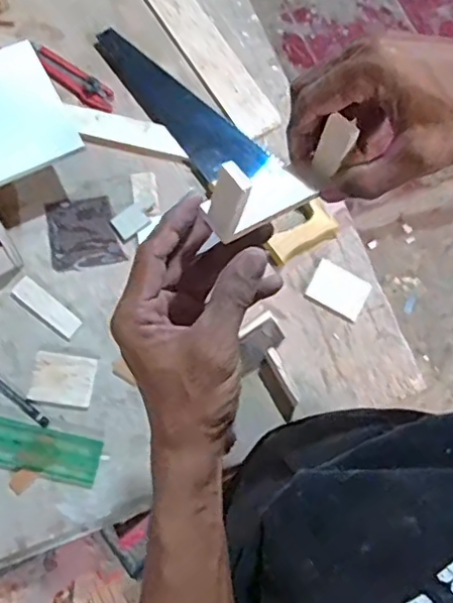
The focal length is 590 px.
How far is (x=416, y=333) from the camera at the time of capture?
1.52 metres

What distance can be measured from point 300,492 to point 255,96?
0.59 m

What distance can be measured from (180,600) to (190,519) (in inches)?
1.67

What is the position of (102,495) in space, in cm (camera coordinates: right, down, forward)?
(-13.6, 21.1, 66.3)

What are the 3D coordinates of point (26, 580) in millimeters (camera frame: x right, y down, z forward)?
(-239, 332, 729)

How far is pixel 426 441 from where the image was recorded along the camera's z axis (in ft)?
1.25

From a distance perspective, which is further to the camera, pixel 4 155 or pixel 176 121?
pixel 176 121

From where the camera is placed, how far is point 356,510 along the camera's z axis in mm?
356

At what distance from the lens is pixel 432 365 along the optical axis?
4.973ft

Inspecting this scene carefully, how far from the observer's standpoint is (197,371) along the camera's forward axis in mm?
326

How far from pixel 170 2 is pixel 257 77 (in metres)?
0.17

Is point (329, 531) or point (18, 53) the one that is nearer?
point (329, 531)

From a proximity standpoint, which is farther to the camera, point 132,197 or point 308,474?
point 132,197

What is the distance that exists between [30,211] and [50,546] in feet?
1.27

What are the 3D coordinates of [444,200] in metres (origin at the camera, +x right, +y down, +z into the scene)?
(0.555, -0.261, 1.524)

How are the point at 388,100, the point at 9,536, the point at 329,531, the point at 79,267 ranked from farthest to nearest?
the point at 79,267, the point at 9,536, the point at 329,531, the point at 388,100

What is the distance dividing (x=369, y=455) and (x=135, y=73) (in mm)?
614

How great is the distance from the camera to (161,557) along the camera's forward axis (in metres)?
0.34

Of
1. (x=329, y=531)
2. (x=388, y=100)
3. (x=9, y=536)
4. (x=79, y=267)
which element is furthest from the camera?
(x=79, y=267)

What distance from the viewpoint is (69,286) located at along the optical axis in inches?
28.07

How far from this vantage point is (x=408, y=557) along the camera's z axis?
0.994 ft

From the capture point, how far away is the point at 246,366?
72.7 centimetres

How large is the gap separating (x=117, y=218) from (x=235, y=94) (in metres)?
0.25
